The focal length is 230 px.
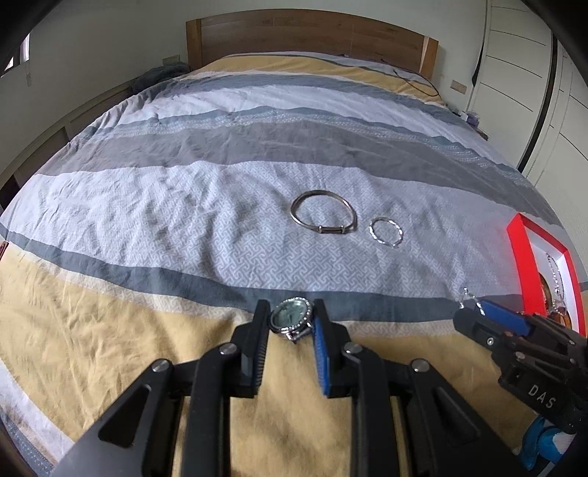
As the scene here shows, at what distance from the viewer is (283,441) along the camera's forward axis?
0.101 metres

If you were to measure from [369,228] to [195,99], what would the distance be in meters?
0.682

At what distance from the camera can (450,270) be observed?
0.634 ft

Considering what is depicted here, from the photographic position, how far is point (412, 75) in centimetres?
98.1

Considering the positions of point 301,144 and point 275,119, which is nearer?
point 301,144

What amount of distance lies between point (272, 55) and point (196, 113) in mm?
921

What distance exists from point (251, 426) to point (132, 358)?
10.1 centimetres

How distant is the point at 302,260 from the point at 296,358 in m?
0.082

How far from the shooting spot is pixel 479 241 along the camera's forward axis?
0.220m

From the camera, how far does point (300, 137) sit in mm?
339

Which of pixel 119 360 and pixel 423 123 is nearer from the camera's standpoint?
pixel 119 360

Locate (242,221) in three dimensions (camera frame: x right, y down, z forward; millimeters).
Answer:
(-47, -25, 216)

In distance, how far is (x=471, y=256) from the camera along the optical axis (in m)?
0.205

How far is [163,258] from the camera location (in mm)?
184

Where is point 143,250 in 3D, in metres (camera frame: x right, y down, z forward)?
(-0.145, 0.004, 0.188)

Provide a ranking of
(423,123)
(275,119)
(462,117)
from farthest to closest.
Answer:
(462,117) → (423,123) → (275,119)

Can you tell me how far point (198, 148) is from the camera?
1.058ft

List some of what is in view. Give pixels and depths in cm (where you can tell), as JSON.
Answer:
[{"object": "red jewelry box", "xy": [521, 257]}, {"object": "bedspread", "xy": [183, 205], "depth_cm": 22.8}, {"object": "plain silver bangle", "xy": [323, 212]}, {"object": "watch", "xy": [290, 318], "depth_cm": 10.9}, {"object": "dark cable", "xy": [437, 94]}, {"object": "wooden headboard", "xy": [308, 33]}]
